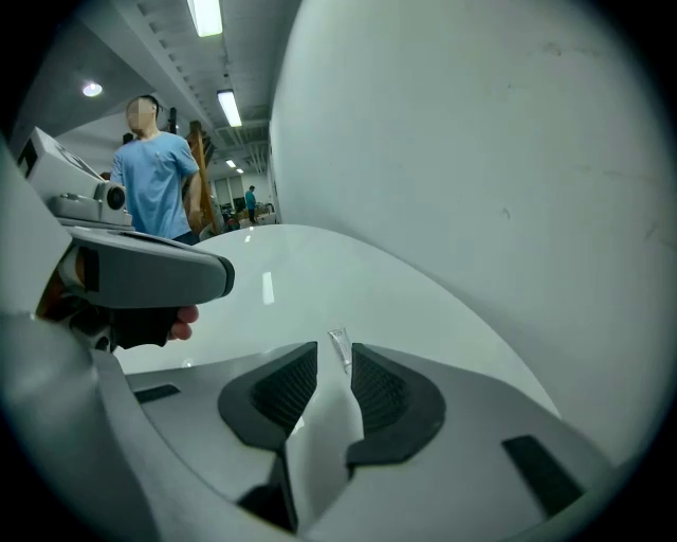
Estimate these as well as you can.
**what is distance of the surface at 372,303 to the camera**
22.8 centimetres.

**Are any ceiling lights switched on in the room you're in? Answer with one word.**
Yes

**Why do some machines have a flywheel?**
A flywheel stores rotational energy and helps keep the machine's speed steady.

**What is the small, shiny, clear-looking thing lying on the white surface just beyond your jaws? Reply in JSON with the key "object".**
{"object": "small clear plastic packet"}

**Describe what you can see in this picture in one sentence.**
A gripper with dark ridged fingertips is held over a glossy white table beside a pale wall, with another gripper device at the left and people standing in the room behind.

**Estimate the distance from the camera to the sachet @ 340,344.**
17.5 centimetres.

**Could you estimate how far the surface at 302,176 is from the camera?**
90.2 centimetres.

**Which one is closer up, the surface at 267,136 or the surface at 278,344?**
The surface at 278,344.

